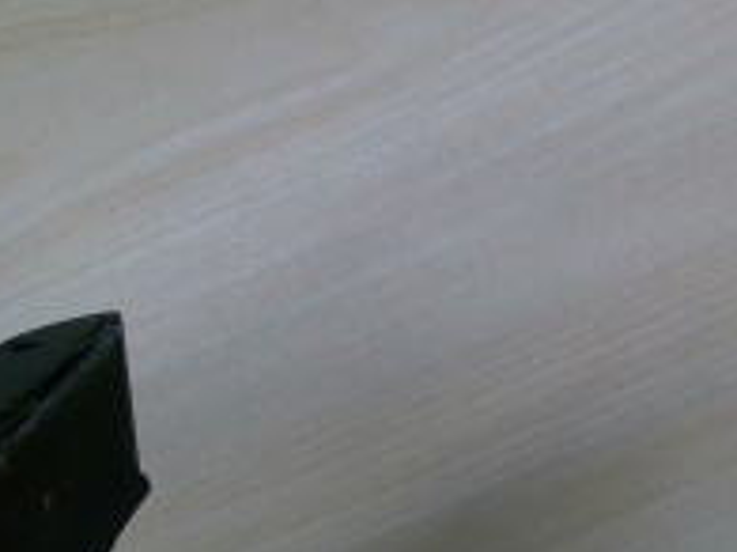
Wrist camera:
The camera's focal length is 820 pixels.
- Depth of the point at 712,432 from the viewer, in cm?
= 14.4
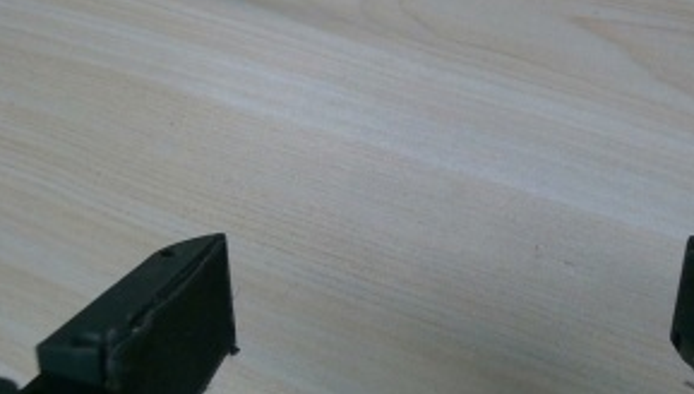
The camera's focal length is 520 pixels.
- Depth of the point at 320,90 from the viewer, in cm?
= 19.6
